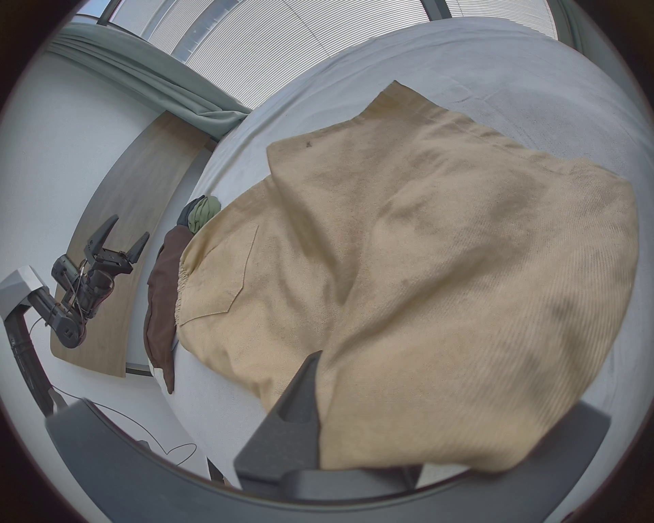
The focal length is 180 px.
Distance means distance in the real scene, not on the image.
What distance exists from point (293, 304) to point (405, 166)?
0.16 metres

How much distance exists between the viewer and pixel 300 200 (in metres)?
0.14

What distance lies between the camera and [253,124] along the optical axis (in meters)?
0.57

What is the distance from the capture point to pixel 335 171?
0.15 m

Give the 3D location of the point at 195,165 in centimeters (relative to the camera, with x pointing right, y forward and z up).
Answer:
(-81.7, 86.2, 60.3)

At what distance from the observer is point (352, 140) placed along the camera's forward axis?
6.46 inches

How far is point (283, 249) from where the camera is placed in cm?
15.8

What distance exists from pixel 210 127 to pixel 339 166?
128.2 cm

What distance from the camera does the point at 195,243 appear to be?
254 mm

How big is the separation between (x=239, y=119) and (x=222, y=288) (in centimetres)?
119.8

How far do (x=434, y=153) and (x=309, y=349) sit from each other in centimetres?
18.7

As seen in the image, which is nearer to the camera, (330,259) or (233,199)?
(330,259)

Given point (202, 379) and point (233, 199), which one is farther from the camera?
point (233, 199)

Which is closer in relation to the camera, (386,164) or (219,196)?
(386,164)

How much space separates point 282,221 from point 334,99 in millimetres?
282

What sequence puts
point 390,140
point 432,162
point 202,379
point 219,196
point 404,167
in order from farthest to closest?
point 219,196 → point 202,379 → point 390,140 → point 404,167 → point 432,162

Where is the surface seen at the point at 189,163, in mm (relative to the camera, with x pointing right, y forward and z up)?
(-836, 819, 602)

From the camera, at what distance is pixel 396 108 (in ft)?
0.54

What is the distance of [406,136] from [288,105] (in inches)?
17.42

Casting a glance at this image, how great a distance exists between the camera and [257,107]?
0.85 m

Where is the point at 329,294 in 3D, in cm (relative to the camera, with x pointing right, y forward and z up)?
(0.2, 13.5, -2.5)

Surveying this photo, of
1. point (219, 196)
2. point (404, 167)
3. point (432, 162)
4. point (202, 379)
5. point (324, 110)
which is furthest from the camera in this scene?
point (219, 196)

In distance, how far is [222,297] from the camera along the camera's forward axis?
195 mm
